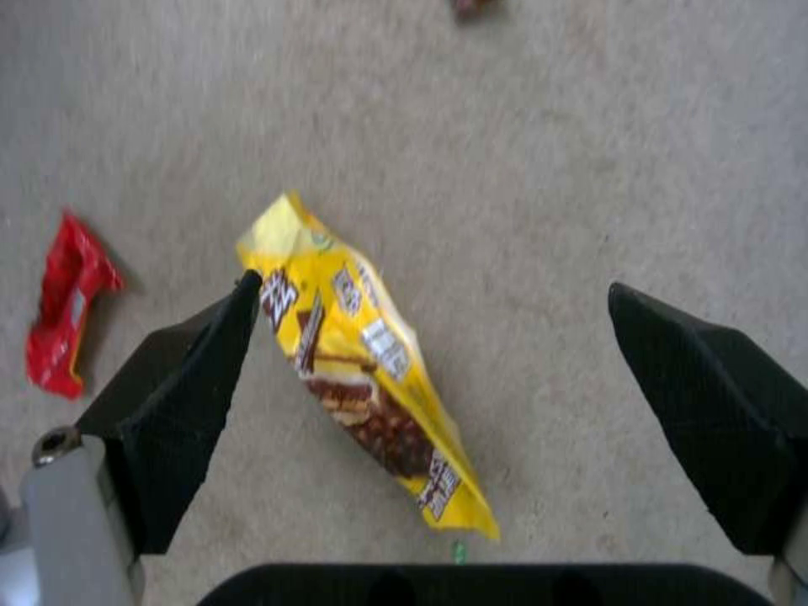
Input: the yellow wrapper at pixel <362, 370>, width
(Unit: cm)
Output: 6.3 cm
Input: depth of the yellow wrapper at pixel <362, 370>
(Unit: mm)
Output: 237 mm
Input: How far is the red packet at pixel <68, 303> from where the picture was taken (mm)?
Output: 202 mm
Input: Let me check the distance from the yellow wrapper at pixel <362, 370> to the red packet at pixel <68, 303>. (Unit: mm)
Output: 151 mm
